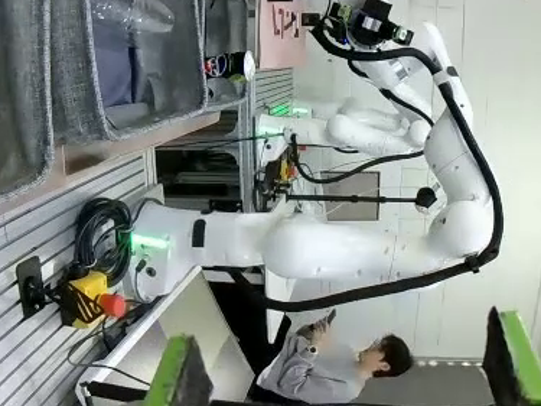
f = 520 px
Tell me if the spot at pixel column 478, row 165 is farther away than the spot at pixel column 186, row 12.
yep

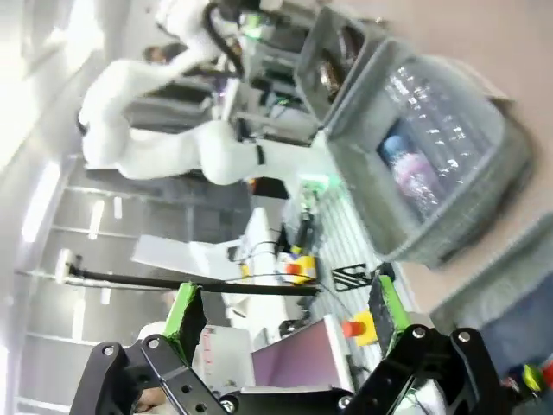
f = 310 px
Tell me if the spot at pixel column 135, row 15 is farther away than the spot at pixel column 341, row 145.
yep

